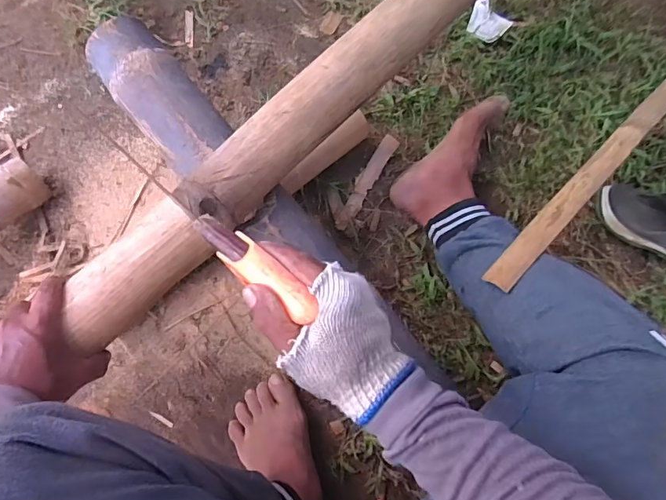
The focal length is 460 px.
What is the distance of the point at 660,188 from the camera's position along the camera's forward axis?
31.35 inches

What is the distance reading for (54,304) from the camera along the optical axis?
0.440 meters

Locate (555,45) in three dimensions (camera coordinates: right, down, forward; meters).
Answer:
(0.408, -0.376, 0.876)

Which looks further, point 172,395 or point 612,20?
point 612,20

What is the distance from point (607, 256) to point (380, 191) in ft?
1.206

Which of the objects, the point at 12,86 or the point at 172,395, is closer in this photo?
the point at 172,395

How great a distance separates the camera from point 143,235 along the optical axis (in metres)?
0.477

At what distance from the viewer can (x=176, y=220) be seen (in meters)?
0.485

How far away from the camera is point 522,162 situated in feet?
2.529

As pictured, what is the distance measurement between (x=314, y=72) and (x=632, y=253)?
577 millimetres

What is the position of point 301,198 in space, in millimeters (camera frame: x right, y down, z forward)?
(-51, -82, 726)

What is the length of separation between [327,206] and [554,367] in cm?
38.2

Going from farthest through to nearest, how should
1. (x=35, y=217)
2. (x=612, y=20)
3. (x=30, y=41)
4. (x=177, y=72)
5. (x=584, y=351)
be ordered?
1. (x=612, y=20)
2. (x=30, y=41)
3. (x=35, y=217)
4. (x=177, y=72)
5. (x=584, y=351)

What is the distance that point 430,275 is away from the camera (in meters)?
0.691

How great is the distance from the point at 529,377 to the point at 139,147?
2.180 feet

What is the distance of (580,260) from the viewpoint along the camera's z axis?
733 mm

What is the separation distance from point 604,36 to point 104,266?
37.50 inches

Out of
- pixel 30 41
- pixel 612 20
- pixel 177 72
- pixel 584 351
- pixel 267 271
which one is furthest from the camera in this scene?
pixel 612 20

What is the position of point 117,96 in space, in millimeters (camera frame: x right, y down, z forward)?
(-290, -206, 602)

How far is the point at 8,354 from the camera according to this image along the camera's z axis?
400 mm

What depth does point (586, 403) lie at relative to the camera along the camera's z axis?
0.454 metres

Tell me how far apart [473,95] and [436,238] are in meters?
0.322

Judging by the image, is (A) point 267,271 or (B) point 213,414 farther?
(B) point 213,414
